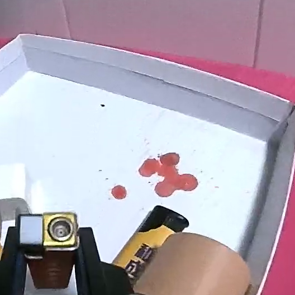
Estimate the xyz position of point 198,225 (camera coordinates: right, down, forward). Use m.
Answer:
(0.033, 0.048, 0.210)

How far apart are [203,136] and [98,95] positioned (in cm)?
9.8

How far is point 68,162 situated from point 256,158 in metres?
0.139

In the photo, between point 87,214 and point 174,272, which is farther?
point 87,214

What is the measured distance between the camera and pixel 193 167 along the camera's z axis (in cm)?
24.0

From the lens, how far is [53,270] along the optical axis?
0.120 metres

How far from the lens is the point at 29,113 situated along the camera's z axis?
0.917ft

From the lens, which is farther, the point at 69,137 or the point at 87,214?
the point at 69,137

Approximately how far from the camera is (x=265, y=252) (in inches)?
6.47

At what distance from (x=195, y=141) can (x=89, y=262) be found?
0.563 ft

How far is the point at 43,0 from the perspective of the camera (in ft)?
1.071

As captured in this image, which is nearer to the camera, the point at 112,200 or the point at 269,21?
the point at 112,200

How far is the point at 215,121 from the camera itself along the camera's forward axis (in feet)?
0.879

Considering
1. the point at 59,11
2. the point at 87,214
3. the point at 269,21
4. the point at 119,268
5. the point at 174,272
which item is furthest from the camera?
the point at 59,11

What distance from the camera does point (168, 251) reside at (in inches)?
6.02

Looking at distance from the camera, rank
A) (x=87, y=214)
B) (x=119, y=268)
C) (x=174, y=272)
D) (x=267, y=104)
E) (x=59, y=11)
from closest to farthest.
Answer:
(x=119, y=268) → (x=174, y=272) → (x=87, y=214) → (x=267, y=104) → (x=59, y=11)

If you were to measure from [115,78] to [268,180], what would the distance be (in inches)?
5.87

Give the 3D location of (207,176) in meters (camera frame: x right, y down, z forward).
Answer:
(0.042, 0.020, 0.236)

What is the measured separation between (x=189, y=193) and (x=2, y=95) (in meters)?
0.193

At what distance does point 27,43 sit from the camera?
29.6 cm

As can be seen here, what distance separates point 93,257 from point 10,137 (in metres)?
0.189

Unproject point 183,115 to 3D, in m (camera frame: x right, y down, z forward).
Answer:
(0.030, -0.026, 0.276)

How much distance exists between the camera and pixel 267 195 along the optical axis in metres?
0.220
